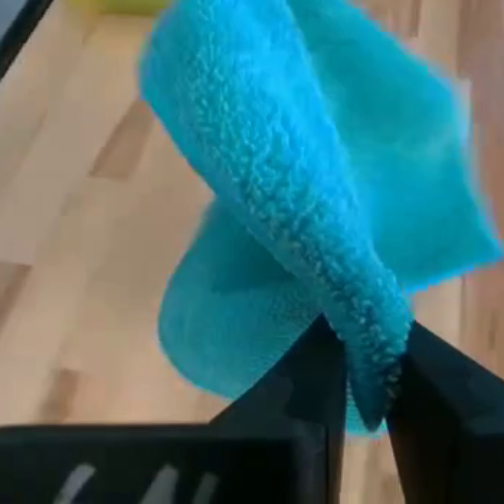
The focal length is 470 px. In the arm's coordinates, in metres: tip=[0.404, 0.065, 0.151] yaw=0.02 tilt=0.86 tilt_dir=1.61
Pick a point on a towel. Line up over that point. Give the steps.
Towel: pixel (359, 320)
Going straight down, the gripper lands at: (362, 325)
Error right in the image ≈ -0.002 m
Error up in the image ≈ -0.007 m
Image right, in the arm's axes = (cos(yaw), sin(yaw)) = (cos(0.02), sin(0.02)) = (1.000, 0.020)
Image up, in the arm's axes = (-sin(yaw), cos(yaw)) = (-0.020, 1.000)
Move = error right × image right + error up × image up = -0.002 × (1.000, 0.020) + (-0.007) × (-0.020, 1.000) = (-0.002, -0.007) m
Goal = tip + move = (0.404, 0.065) + (-0.002, -0.007) = (0.402, 0.058) m
Length of the move = √((-0.002)² + (-0.007)²) = 0.007 m
Lined up before moving (within 0.02 m)? 0.007 < 0.02, so yes
